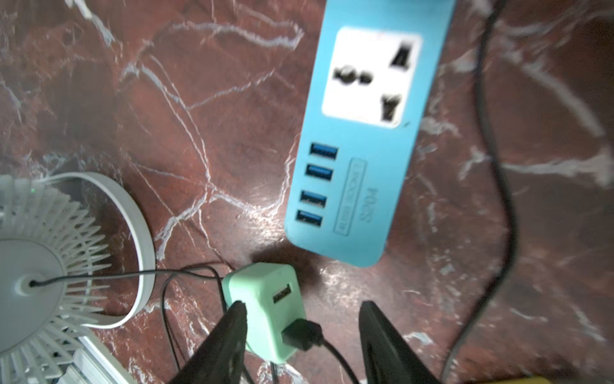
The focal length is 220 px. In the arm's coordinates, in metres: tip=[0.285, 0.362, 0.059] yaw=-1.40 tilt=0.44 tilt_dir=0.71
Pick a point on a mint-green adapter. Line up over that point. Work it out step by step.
Mint-green adapter: at (255, 292)
Where the gripper would land: (320, 266)
Error right in the image ≈ -0.025 m
Error up in the image ≈ 0.002 m
Image right, in the arm's axes = (cos(yaw), sin(yaw)) = (cos(-1.40), sin(-1.40)) = (0.170, -0.985)
Image up, in the arm's axes = (-sin(yaw), cos(yaw)) = (0.985, 0.170)
Move = error right * image right + error up * image up = -0.025 * (0.170, -0.985) + 0.002 * (0.985, 0.170) = (-0.002, 0.025) m
Goal = tip + move = (0.285, 0.362) + (-0.002, 0.025) = (0.283, 0.387) m
Length of the move = sqrt((-0.002)^2 + 0.025^2) = 0.025 m
Lined up before moving (within 0.02 m)? 0.025 >= 0.02, so no
